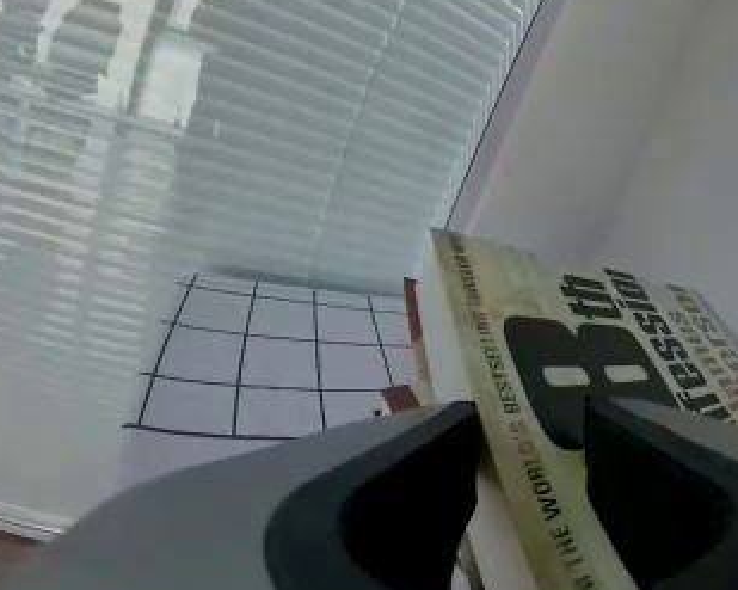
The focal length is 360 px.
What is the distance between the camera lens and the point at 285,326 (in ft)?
1.302

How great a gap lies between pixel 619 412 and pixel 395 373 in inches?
11.85

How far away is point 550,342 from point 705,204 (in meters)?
0.466

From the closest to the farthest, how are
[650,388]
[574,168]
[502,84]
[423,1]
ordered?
[650,388], [423,1], [502,84], [574,168]

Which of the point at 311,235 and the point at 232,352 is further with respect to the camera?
the point at 311,235

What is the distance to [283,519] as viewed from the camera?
0.194ft

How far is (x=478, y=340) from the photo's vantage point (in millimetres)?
126

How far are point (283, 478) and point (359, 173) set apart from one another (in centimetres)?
40.6

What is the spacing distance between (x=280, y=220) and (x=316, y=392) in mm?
217

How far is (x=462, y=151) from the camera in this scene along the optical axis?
1.422ft

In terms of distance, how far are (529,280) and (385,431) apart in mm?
81

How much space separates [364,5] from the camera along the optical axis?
330 millimetres

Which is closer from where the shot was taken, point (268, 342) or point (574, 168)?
point (268, 342)

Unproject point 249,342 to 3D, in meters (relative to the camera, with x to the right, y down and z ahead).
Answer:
(-0.112, 0.045, 0.362)

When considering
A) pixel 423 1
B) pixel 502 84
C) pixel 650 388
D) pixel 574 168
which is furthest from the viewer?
pixel 574 168

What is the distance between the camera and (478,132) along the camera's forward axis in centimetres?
41.2

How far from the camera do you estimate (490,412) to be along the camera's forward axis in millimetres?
98

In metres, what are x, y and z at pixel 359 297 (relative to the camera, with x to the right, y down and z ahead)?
(-0.012, 0.003, 0.478)

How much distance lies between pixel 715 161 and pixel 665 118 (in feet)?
0.427

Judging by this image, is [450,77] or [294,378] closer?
[294,378]

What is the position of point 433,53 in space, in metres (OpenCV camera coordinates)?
(0.056, -0.281, 0.366)

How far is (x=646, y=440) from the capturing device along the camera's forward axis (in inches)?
2.39

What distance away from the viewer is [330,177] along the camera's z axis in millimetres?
433
